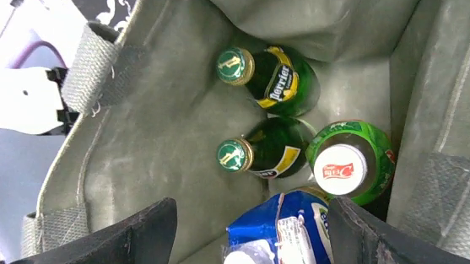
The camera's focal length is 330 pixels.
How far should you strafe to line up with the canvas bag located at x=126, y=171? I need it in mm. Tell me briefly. Estimate: 98 mm to the left.
